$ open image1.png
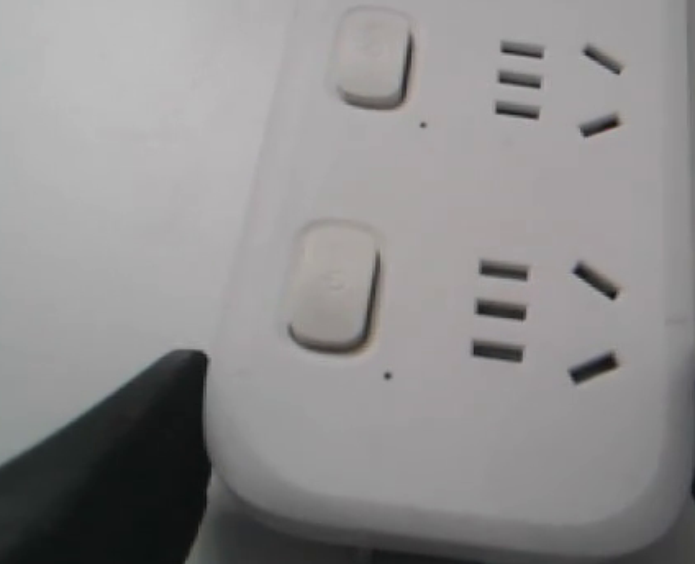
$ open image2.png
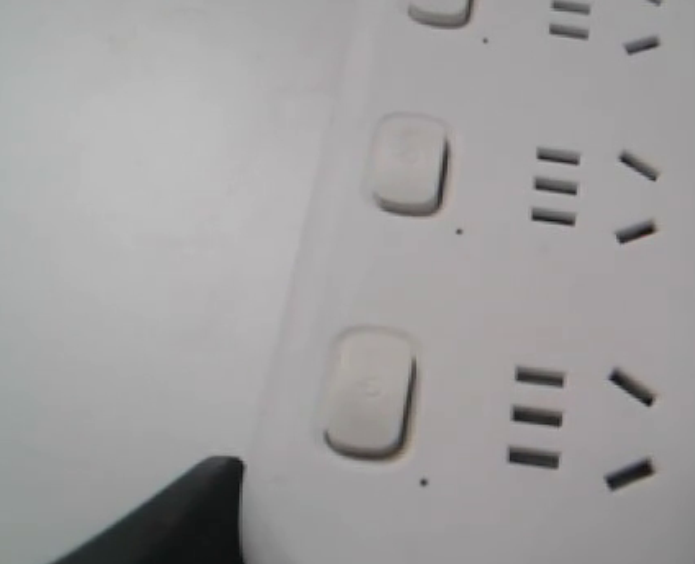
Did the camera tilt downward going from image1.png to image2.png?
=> no
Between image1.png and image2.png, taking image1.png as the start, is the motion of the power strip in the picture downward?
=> yes
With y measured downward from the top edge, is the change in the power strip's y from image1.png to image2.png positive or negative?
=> positive
